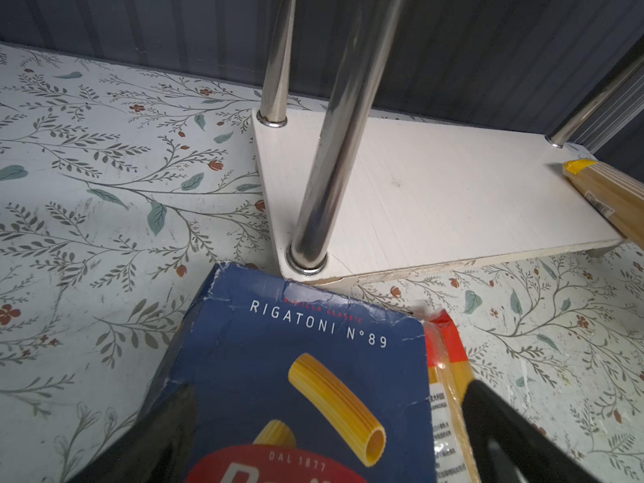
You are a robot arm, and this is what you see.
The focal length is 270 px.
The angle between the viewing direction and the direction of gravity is 39°.
